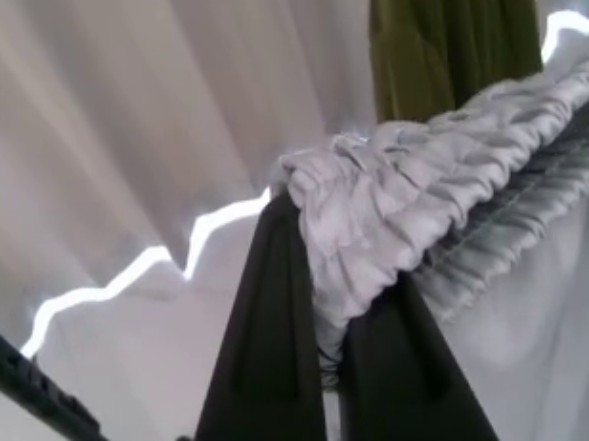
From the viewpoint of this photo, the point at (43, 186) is 1.172 m away.
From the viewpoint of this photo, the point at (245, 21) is 1.171 m away.
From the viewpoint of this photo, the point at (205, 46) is 1.158 m away.
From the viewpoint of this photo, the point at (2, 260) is 1.229 m away.
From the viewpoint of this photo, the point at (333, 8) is 1.245 m away.
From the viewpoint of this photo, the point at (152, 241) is 1.361 m away.
